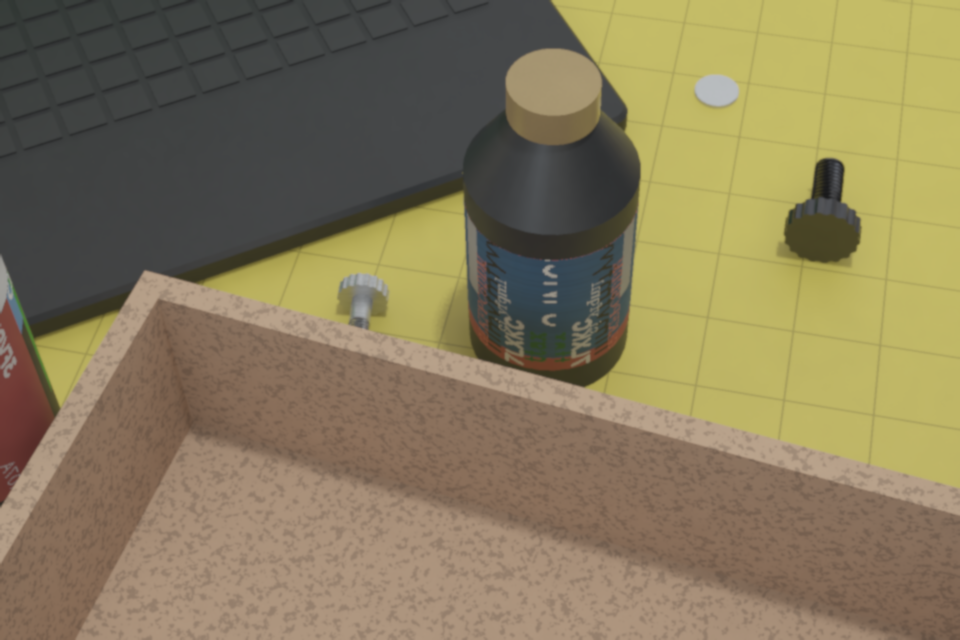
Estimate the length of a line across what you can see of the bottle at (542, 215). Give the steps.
True span: about 5.7 cm
Edges: (464, 210), (636, 223)
Apparent span = sqrt((636 - 464)^2 + (223 - 210)^2) = 172 px
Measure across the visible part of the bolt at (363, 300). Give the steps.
True span: about 1.9 cm
Edges: (337, 295), (386, 306)
Apparent span = sqrt((386 - 337)^2 + (306 - 295)^2) = 50 px
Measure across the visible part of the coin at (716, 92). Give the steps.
True span: about 1.8 cm
Edges: (694, 92), (738, 92)
Apparent span = 738 - 694 = 44 px
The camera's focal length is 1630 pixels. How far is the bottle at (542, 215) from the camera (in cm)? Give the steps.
Distance = focal length * true span / apparent span = 1630 * 5.7 / 172 = 54.0 cm
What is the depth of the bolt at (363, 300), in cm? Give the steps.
Distance = focal length * true span / apparent span = 1630 * 1.9 / 50 = 61.9 cm
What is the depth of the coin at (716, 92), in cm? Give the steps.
Distance = focal length * true span / apparent span = 1630 * 1.8 / 44 = 66.7 cm
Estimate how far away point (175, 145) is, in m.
0.660
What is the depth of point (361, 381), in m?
0.528
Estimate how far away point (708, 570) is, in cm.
54.6
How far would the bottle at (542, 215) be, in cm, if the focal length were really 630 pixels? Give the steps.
Distance = focal length * true span / apparent span = 630 * 5.7 / 172 = 20.9 cm
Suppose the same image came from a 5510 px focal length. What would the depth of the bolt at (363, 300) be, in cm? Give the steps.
Distance = focal length * true span / apparent span = 5510 * 1.9 / 50 = 209.4 cm
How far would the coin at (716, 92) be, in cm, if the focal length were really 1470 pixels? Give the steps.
Distance = focal length * true span / apparent span = 1470 * 1.8 / 44 = 60.1 cm
